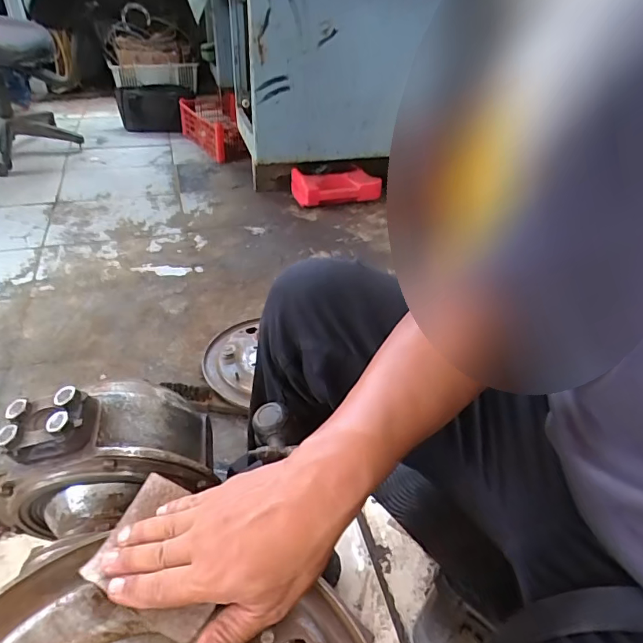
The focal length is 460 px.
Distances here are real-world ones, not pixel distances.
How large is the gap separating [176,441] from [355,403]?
202 mm

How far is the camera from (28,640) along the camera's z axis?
29.0 cm

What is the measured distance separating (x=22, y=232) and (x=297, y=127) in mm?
857

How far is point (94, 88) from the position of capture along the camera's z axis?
231.4 centimetres

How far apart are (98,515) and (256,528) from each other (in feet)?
0.649

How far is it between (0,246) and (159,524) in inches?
50.18

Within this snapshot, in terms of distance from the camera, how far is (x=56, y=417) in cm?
36.7

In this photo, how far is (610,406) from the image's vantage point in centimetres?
29.1

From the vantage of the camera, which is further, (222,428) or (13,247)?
(13,247)

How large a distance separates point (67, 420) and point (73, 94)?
2518mm

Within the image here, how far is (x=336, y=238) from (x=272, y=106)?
16.18 inches

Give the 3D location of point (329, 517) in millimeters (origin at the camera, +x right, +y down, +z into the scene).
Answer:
(5, 116, 275)

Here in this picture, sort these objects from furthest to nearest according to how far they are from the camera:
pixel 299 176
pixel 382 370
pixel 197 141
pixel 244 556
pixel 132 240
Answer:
pixel 197 141, pixel 299 176, pixel 132 240, pixel 382 370, pixel 244 556

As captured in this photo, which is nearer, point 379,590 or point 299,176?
point 379,590

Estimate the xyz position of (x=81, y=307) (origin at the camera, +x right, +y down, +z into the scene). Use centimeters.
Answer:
(-57.7, -3.4, 111.4)

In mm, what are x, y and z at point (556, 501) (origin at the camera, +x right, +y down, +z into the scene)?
(175, 134, 345)

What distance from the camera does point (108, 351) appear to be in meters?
1.014

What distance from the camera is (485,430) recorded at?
0.398m

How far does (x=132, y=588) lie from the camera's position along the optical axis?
304 millimetres

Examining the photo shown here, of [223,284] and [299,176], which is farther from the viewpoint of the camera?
[299,176]

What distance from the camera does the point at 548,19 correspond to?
41.83 inches

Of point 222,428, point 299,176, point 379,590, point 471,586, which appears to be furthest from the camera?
point 299,176

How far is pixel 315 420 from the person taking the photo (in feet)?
1.707
